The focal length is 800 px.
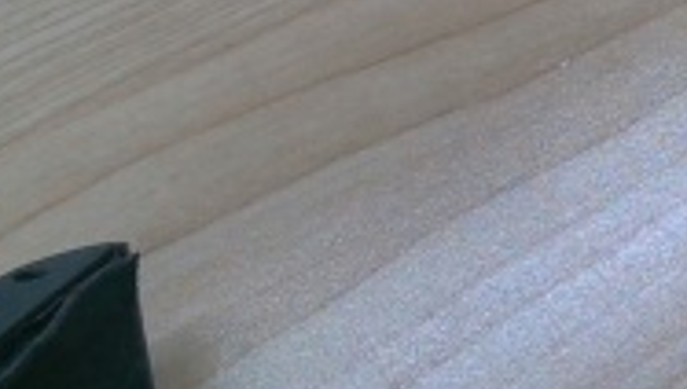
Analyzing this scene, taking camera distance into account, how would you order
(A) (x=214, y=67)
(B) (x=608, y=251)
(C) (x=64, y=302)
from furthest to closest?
(A) (x=214, y=67)
(B) (x=608, y=251)
(C) (x=64, y=302)

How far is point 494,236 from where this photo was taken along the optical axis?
10.3 centimetres

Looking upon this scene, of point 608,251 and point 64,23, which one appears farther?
point 64,23

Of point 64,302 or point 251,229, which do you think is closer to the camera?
point 64,302

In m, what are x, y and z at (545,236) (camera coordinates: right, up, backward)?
(0.026, -0.005, -0.102)

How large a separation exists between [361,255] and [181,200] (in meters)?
0.026

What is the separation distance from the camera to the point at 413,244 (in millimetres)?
105

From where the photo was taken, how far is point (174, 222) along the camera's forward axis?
0.367 feet

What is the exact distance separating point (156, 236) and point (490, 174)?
4.5 cm

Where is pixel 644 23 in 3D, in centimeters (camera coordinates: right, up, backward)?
(4.5, 2.6, -11.6)

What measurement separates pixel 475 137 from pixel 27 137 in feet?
0.204

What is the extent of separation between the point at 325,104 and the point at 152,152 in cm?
2.4

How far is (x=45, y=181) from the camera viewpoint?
0.387ft

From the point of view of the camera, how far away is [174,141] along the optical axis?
4.64 inches

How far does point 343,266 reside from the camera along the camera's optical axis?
0.343 ft

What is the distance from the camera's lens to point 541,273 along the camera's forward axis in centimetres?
10.0

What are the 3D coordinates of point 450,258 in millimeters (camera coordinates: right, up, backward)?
(14, -8, -103)

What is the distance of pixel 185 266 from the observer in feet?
0.356

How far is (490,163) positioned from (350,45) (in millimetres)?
28

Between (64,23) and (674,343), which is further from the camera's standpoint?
(64,23)

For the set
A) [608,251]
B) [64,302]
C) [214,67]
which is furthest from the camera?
[214,67]

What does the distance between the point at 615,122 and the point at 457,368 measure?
0.137ft

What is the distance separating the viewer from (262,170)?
0.114 meters
